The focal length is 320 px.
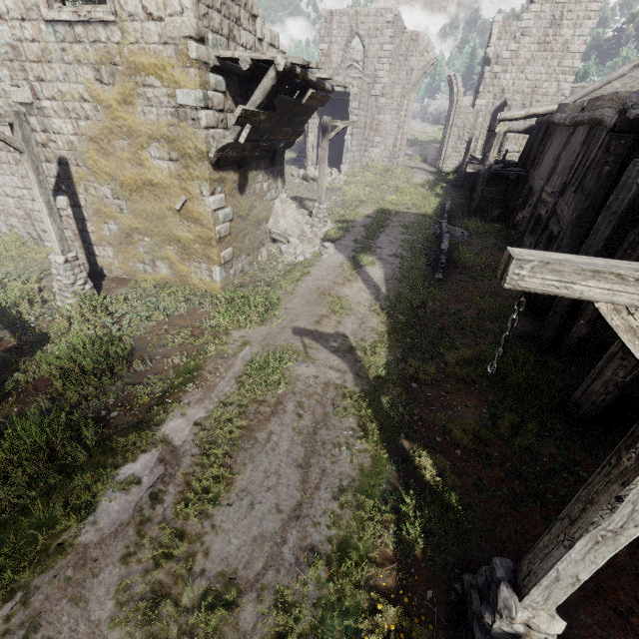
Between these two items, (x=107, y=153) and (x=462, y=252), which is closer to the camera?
(x=107, y=153)

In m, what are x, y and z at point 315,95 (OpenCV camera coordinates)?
(-0.15, -7.28, 10.38)

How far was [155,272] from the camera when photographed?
10.9 meters

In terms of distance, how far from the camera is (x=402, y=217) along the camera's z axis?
1780cm

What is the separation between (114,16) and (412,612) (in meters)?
12.7

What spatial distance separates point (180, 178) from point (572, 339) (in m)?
11.5

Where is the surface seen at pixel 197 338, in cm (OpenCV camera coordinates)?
(-330, 53, 863)

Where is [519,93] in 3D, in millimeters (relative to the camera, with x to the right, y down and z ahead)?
(15047, -16999, 24016)

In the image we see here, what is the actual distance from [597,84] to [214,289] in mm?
22919

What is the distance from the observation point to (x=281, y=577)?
13.8 ft

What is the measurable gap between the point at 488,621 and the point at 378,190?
21893 mm

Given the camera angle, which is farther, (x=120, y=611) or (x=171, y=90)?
(x=171, y=90)

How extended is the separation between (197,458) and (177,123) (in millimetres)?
8153

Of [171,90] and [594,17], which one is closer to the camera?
[171,90]

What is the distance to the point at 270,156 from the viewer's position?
39.8 feet

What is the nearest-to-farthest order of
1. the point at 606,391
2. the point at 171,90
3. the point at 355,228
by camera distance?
1. the point at 606,391
2. the point at 171,90
3. the point at 355,228

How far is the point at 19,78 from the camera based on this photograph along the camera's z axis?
29.0ft

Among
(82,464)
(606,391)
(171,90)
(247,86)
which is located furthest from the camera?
(247,86)

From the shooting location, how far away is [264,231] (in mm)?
13078

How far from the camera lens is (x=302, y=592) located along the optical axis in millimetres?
4105

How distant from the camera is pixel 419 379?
7.66 metres

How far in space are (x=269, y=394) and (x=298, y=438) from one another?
1244 mm

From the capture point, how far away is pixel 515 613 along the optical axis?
3199 millimetres
